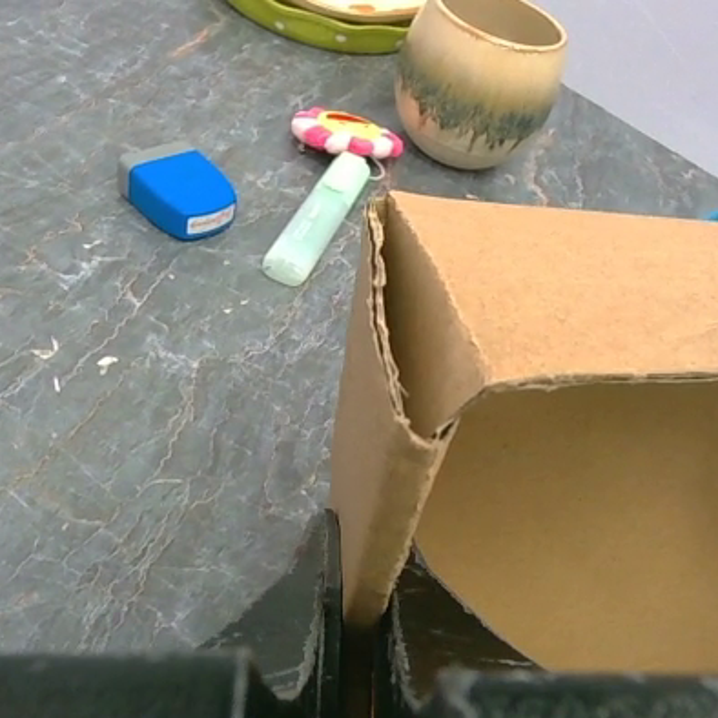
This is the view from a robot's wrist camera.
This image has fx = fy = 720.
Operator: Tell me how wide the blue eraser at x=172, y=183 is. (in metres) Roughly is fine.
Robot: About 0.06 m
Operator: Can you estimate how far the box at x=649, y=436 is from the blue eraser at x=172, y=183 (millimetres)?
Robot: About 280 mm
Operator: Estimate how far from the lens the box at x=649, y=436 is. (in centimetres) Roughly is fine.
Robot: About 17 cm
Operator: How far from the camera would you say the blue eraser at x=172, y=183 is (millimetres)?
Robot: About 354 mm
